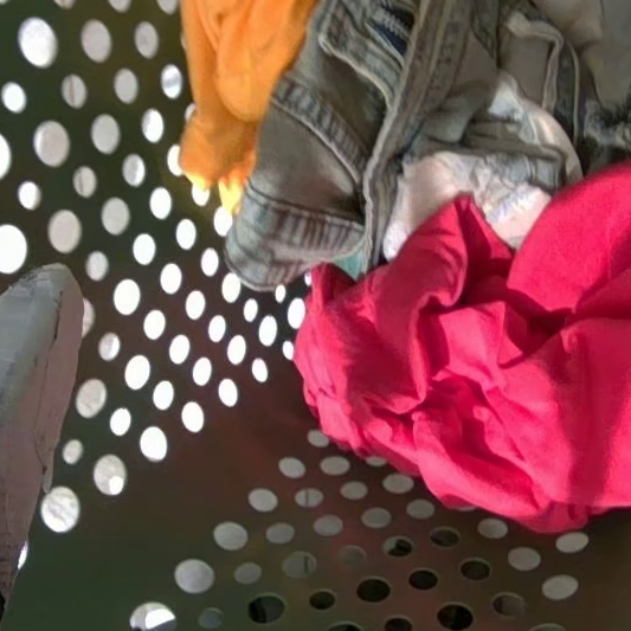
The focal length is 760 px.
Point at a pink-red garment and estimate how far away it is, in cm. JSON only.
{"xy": [485, 377], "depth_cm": 34.6}
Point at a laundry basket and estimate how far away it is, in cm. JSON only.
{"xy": [259, 587], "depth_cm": 33.7}
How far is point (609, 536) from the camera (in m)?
0.34
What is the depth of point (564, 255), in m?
0.34
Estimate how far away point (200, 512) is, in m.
0.36
